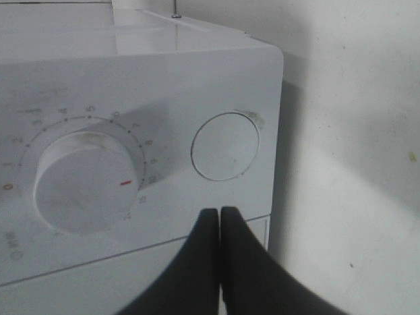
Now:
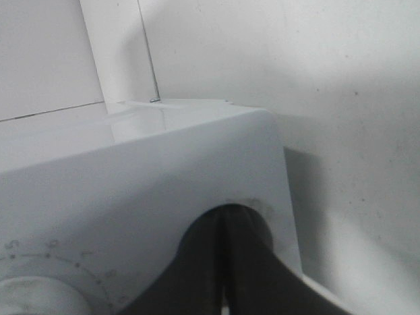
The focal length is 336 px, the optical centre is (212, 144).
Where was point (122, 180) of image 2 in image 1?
[166, 80]
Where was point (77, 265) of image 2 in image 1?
[128, 132]
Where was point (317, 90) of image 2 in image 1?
[318, 39]
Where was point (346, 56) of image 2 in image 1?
[344, 18]
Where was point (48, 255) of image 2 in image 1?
[111, 121]
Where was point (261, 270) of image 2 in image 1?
on the gripper
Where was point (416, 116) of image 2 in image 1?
[376, 72]
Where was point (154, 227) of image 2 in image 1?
[181, 117]
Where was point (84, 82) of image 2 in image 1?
out of view
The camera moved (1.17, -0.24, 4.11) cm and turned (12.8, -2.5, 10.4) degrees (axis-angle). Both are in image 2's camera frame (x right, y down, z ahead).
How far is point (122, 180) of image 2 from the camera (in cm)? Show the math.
In image 1: (166, 80)
Lens distortion: small
With the camera's turn undone = (166, 80) rotated by (-12.8, 2.5, -10.4) degrees = (178, 163)
Shift in x = 178 - 122 = 56 px
Pixels from centre = 178 - 212 = -34 px
Depth = (focal length * move right - pixels from centre * move ahead) / shift = (336 * 1.17 - (-34) * 4.11) / 56 = (393.12 - (-139.74)) / 56 = 532.86 / 56 = 9.5 cm
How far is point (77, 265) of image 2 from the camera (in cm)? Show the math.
In image 1: (128, 132)
Lens distortion: small
With the camera's turn undone = (128, 132) rotated by (-12.8, 2.5, -10.4) degrees = (148, 222)
Shift in x = 148 - 77 = 71 px
Pixels from centre = 148 - 212 = -64 px
Depth = (focal length * move right - pixels from centre * move ahead) / shift = (336 * 1.17 - (-64) * 4.11) / 71 = (393.12 - (-263.04)) / 71 = 656.16 / 71 = 9.2 cm
